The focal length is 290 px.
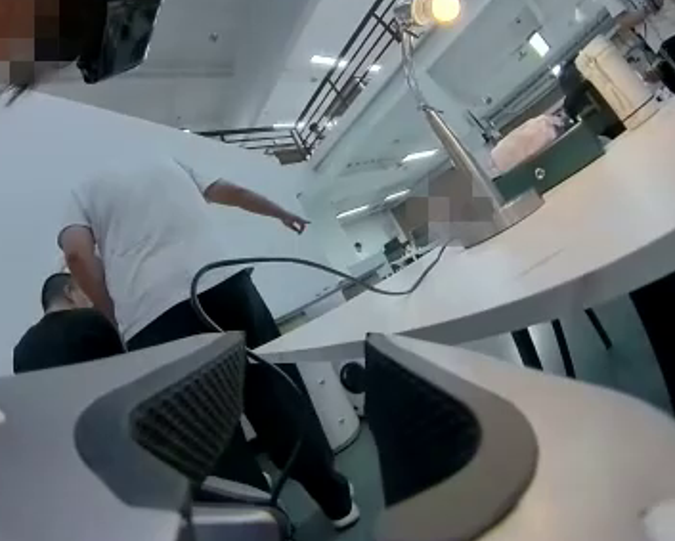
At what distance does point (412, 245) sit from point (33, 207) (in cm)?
709.2

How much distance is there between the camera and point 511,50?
3.15m

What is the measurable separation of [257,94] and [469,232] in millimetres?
6441

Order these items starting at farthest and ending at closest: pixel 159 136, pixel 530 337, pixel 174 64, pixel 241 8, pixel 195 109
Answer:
pixel 195 109 > pixel 174 64 > pixel 241 8 > pixel 159 136 > pixel 530 337

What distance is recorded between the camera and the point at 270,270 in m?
2.20

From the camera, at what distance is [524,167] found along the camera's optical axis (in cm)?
51.1

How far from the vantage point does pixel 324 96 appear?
173.70 inches

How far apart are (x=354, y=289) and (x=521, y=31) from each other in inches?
160.75

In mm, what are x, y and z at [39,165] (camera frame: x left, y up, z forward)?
(2014, 579, 1268)

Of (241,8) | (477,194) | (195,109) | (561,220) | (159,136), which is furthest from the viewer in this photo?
(195,109)

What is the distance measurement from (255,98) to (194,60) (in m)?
1.58

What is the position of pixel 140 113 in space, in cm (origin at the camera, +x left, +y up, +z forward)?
(451.3, 339.0, 500.6)

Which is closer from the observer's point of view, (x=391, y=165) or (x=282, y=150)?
(x=282, y=150)

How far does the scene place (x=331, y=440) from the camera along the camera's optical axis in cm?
140.6

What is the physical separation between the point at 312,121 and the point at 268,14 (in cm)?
226.3

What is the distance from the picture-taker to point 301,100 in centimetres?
658.1

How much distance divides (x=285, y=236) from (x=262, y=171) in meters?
0.65

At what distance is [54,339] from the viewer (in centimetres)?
73.2

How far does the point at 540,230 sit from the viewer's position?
0.798 feet

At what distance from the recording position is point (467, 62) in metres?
3.05

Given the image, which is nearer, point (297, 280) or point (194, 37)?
point (297, 280)

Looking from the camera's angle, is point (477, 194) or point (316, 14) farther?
point (316, 14)

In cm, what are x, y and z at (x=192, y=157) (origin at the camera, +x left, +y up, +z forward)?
(117.9, 87.6, 202.8)
